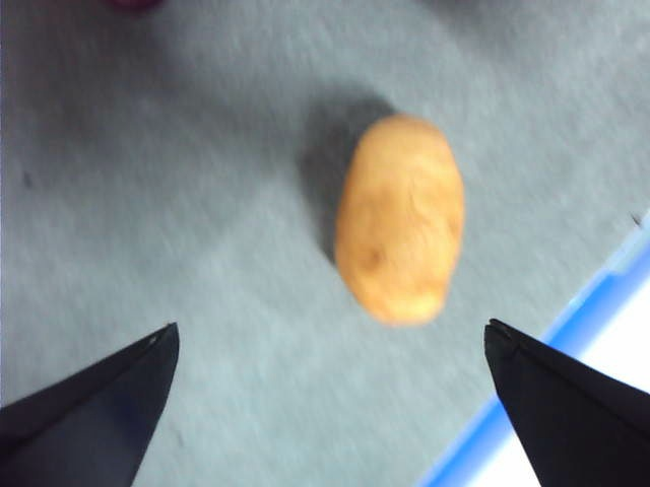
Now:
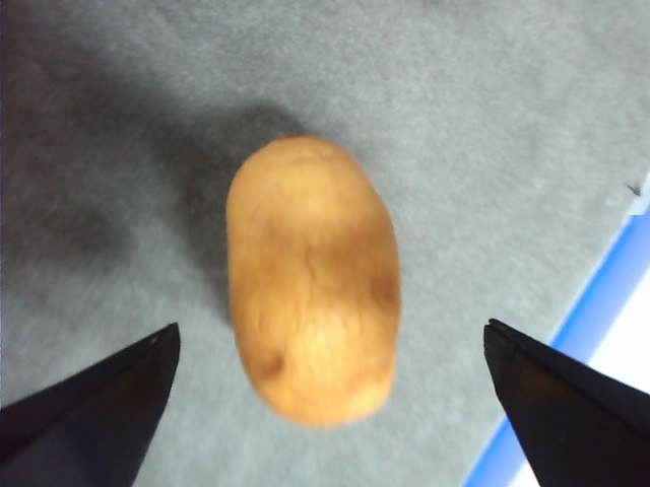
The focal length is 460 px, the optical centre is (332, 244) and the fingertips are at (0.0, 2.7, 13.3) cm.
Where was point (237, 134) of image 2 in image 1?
[356, 114]
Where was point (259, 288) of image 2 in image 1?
[373, 205]
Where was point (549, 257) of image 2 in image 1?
[565, 258]
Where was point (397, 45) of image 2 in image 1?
[477, 76]
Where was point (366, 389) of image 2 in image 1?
[427, 296]
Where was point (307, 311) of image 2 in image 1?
[403, 226]
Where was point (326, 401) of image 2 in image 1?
[400, 297]
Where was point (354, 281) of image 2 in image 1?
[436, 217]
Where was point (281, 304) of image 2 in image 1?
[387, 218]
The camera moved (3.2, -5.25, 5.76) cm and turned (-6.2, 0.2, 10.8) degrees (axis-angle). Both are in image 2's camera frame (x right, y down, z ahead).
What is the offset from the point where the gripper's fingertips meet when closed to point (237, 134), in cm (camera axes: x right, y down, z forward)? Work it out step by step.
Match in image 1: (356, 114)
Lens distortion: small
Without the rotation = (356, 114) rotated by (6.2, -0.2, -10.8) degrees = (325, 56)
Parallax in x = 325 - 237 = 88 px
Pixels from centre = 325 - 332 = -7 px
Depth = (focal length * move right - pixels from centre * move ahead) / parallax = (460 * 3.2 - (-7) * 5.76) / 88 = (1472 - (-40.32)) / 88 = 1512.32 / 88 = 17.2 cm
Right of the camera = (x - centre x) * depth / focal length = (237 - 332) * 17.2 / 460 = -3.6 cm
Down from the camera = (y - centre y) * depth / focal length = (134 - 244) * 17.2 / 460 = -4.1 cm
From the fingertips = (right, down, depth) - fingertips = (-3.6, -4.1, 17.2) - (0.0, 2.7, 13.3) = (-3.6, -6.8, 3.9) cm
Would the fingertips close on that exact spot? no
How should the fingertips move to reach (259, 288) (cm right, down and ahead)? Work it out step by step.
Match in image 1: (373, 205)
Lens distortion: small
Without the rotation = (373, 205) rotated by (6.2, -0.2, -10.8) degrees = (359, 148)
Parallax in y = 148 - 288 = -140 px
Pixels from centre = 148 - 244 = -96 px
Depth = (focal length * move down - pixels from centre * move ahead) / parallax = (460 * (-5.25) - (-96) * 5.76) / (-140) = (-2415 - (-552.96)) / (-140) = -1862.04 / (-140) = 13.3 cm
Right of the camera = (x - centre x) * depth / focal length = (259 - 332) * 13.3 / 460 = -2.1 cm
Down from the camera = (y - centre y) * depth / focal length = (288 - 244) * 13.3 / 460 = 1.3 cm
From the fingertips = (right, down, depth) - fingertips = (-2.1, 1.3, 13.3) - (0.0, 2.7, 13.3) = (-2.1, -1.4, 0.0) cm
Would the fingertips close on that exact spot? maybe
